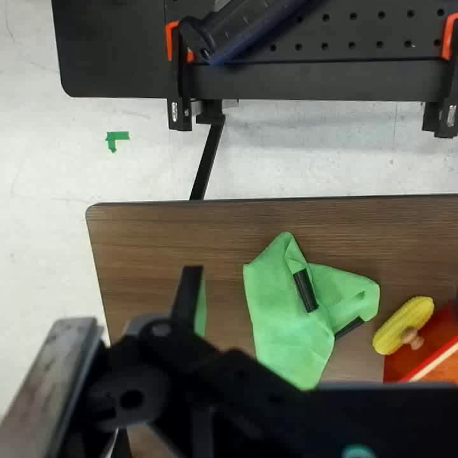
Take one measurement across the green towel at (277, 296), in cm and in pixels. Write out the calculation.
Actual size ≈ 14.5 cm
Edge pixels: (243, 273), (340, 337)
Size in pixels = √((340 - 243)² + (337 - 273)²) = 116 px
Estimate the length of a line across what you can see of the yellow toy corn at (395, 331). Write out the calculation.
Actual size ≈ 9.2 cm
Edge pixels: (375, 351), (430, 298)
Size in pixels = √((430 - 375)² + (351 - 298)²) = 76 px
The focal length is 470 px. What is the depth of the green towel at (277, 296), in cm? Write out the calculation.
Depth = focal length × actual size / size in pixels = 470 × 14.5 / 116 = 58.8 cm
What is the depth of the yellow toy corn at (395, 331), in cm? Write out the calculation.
Depth = focal length × actual size / size in pixels = 470 × 9.2 / 76 = 56.9 cm
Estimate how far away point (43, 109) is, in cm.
146.8
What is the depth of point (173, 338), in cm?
11.0
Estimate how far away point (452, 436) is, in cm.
8.3
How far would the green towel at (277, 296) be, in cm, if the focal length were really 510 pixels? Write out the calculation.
Depth = focal length × actual size / size in pixels = 510 × 14.5 / 116 = 63.8 cm
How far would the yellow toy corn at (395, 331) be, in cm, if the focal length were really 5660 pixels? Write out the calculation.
Depth = focal length × actual size / size in pixels = 5660 × 9.2 / 76 = 685.2 cm
